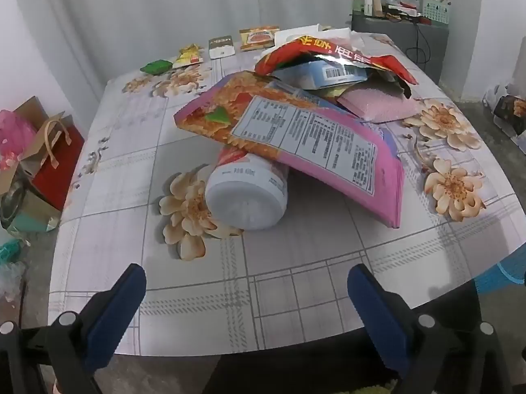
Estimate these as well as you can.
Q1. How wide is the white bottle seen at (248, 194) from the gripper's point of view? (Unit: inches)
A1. 2.4 in

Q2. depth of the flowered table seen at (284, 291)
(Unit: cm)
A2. 18.3 cm

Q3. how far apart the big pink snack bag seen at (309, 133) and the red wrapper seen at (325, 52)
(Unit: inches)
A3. 4.3 in

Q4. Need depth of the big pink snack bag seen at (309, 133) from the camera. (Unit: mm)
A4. 191 mm

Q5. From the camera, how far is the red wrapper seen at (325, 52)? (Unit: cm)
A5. 21.9 cm

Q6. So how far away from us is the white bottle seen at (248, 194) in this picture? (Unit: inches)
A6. 7.0 in

